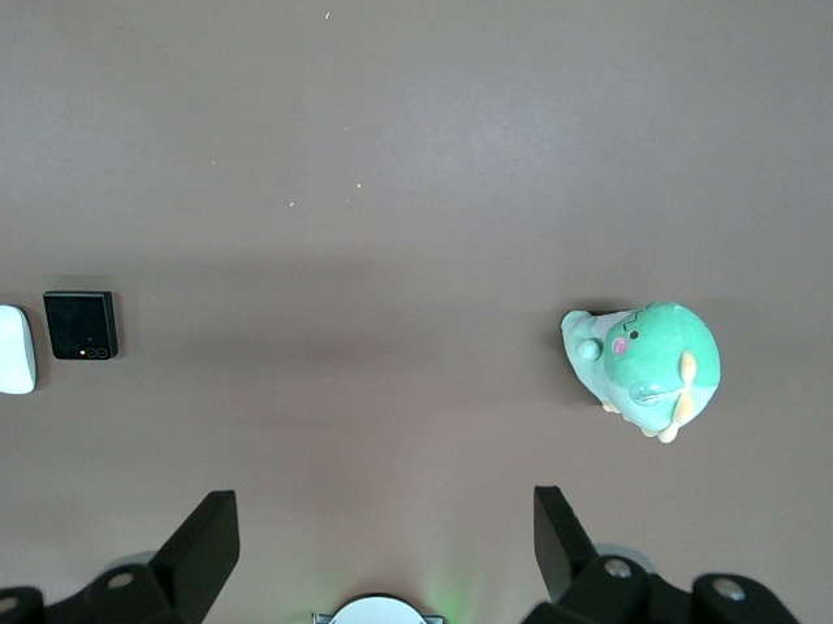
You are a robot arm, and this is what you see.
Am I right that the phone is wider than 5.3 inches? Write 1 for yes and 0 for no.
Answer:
0
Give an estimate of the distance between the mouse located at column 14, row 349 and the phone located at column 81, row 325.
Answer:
3.4 inches
